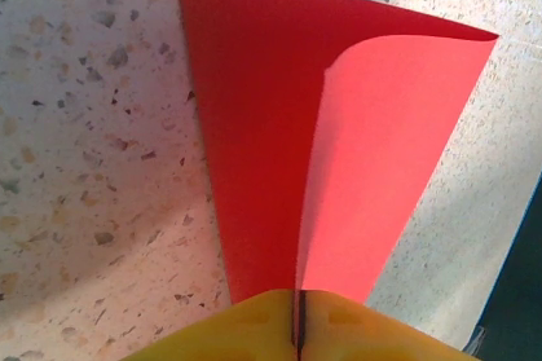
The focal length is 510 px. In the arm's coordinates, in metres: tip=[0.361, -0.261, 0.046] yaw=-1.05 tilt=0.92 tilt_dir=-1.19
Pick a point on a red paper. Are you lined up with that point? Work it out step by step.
Red paper: at (313, 71)
Going straight down, the gripper lands at: (175, 234)
Error right in the image ≈ 0.006 m
Error up in the image ≈ 0.047 m
Image right, in the arm's axes = (cos(yaw), sin(yaw)) = (cos(-1.05), sin(-1.05)) = (0.498, -0.867)
Image up, in the arm's axes = (-sin(yaw), cos(yaw)) = (0.867, 0.498)
Move = error right × image right + error up × image up = 0.006 × (0.498, -0.867) + 0.047 × (0.867, 0.498) = (0.044, 0.018) m
Target = tip + move = (0.361, -0.261) + (0.044, 0.018) = (0.405, -0.243) m
Length of the move = √(0.044² + 0.018²) = 0.048 m
Lined up (within 0.02 m)? 0.048 ≥ 0.02, so no
